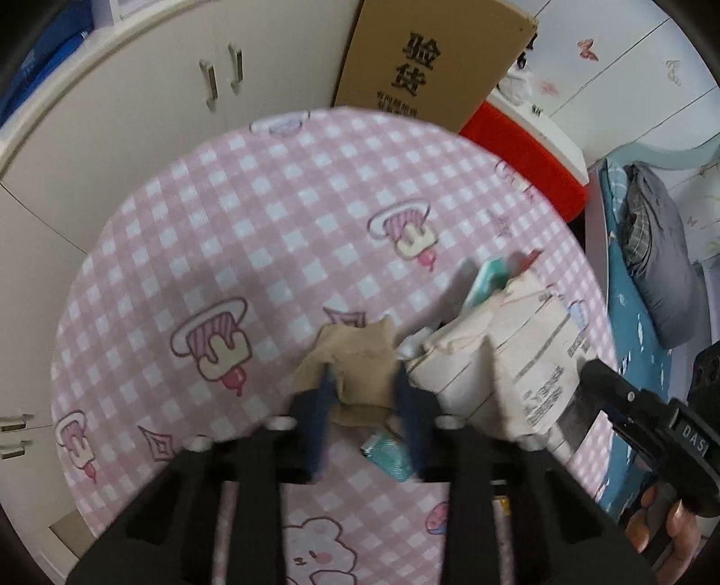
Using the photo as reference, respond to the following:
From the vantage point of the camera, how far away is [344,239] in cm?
17.4

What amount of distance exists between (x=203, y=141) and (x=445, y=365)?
0.590 meters

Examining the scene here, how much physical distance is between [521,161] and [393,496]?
1355 millimetres

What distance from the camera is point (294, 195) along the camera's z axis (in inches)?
6.77

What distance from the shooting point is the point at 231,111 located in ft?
1.441

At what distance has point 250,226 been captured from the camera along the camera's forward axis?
161 mm

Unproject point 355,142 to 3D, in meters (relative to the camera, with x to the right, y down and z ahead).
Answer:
(-0.006, -0.125, 0.194)

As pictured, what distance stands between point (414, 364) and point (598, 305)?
26.6 centimetres

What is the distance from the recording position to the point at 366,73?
0.669 m

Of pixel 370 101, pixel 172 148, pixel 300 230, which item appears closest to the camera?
pixel 300 230

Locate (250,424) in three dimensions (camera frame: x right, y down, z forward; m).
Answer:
(-0.064, 0.070, 0.137)

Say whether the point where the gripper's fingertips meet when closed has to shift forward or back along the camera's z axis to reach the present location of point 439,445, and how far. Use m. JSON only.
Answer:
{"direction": "back", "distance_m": 0.058}

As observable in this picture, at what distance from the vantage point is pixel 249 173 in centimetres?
16.7

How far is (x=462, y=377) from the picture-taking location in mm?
135

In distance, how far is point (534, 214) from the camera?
0.230 m

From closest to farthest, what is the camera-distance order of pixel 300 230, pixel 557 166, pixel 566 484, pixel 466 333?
pixel 566 484 → pixel 466 333 → pixel 300 230 → pixel 557 166

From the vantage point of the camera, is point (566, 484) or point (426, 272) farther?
point (426, 272)

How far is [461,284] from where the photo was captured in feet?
0.619

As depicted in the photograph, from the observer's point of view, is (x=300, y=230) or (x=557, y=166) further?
(x=557, y=166)

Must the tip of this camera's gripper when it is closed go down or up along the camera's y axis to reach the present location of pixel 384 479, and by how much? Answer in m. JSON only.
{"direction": "down", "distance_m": 0.077}

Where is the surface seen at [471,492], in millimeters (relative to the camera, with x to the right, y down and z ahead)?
(26, 45, 50)

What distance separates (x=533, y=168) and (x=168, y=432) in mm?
1443

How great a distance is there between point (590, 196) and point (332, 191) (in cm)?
152.5

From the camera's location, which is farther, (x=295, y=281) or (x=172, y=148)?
(x=172, y=148)

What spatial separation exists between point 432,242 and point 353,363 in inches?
4.36

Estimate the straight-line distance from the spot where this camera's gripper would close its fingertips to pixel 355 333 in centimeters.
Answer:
2.4

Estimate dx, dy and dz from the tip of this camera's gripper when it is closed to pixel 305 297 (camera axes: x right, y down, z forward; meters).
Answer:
(-0.034, -0.037, 0.030)
